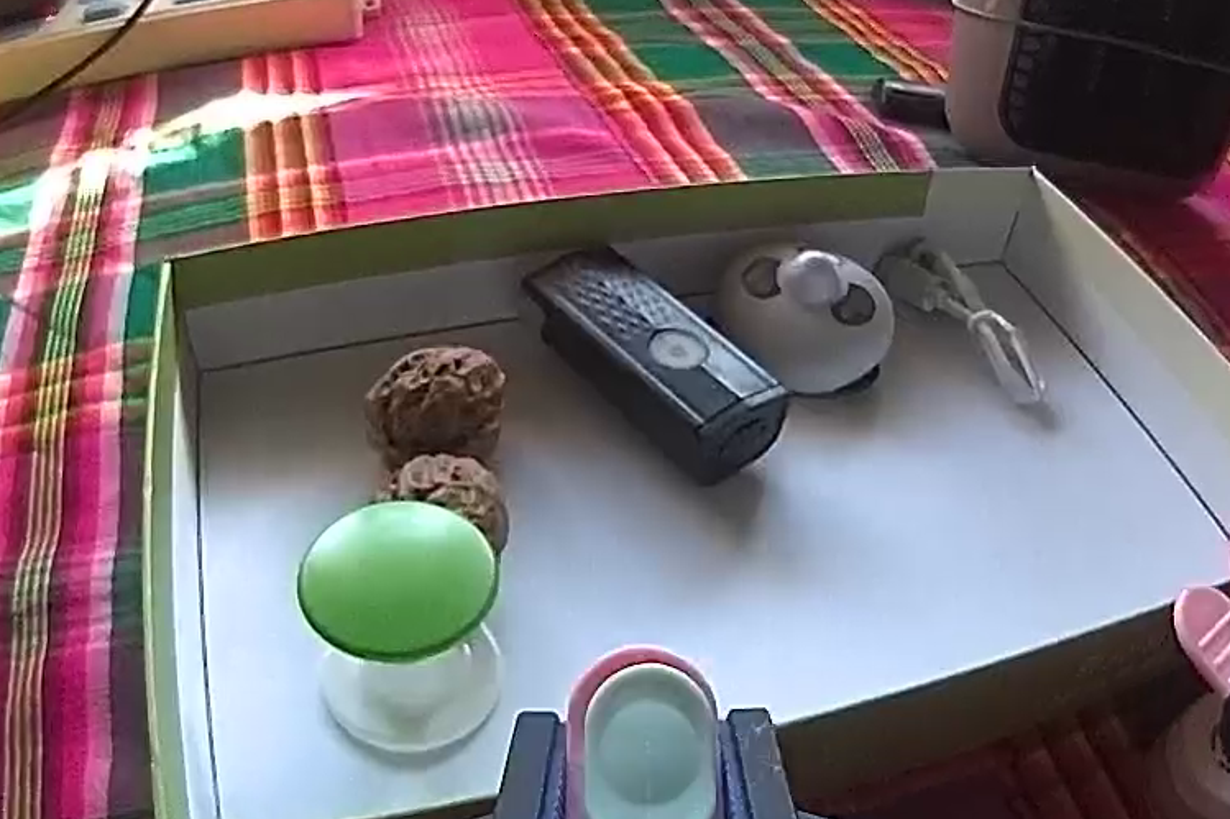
After spinning the image a half circle, would the green lid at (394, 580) lie left or right of centre?
right
After img = np.flipud(img), which side of the green lid is the black remote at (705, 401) on, left or right?
right
If y increases upward from the bottom of the image, is the y of the black remote minus the y of the green lid positive or negative?
positive
